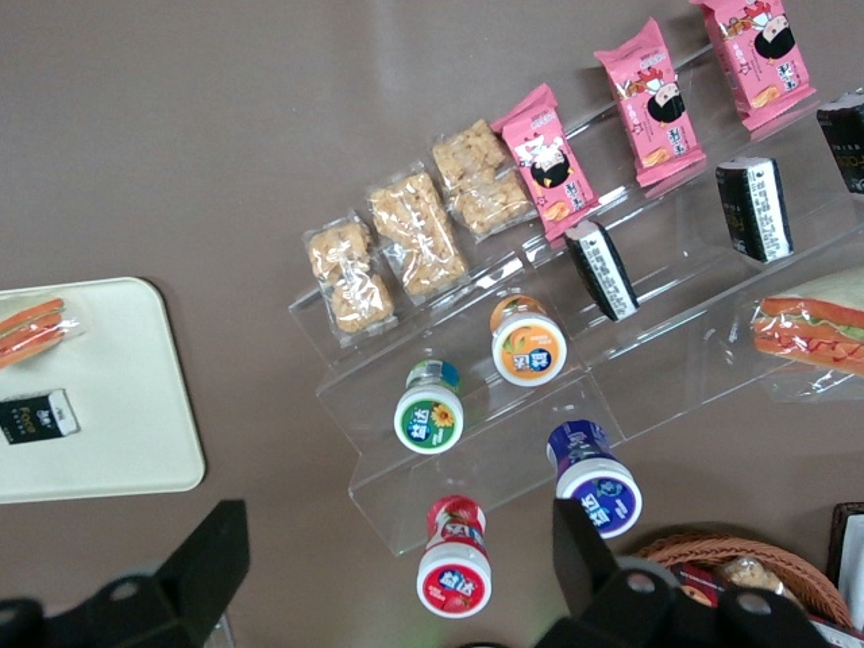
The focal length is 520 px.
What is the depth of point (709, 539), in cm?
57.8
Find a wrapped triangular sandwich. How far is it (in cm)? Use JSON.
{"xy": [29, 330], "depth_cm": 55.4}
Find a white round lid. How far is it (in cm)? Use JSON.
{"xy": [428, 412], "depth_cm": 41.4}
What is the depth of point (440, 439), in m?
0.421
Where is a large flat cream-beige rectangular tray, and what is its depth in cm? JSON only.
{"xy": [115, 393], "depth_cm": 61.2}
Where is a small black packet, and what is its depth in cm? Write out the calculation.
Pixel: (34, 415)
Endpoints: (33, 396), (42, 441)
Apparent span = √((42 - 33)² + (441 - 396)²) = 46 px
Actual span ≈ 5.5 cm
Depth = focal length × actual span / apparent span = 520 × 5.5 / 46 = 62.2 cm
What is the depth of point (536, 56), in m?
0.490
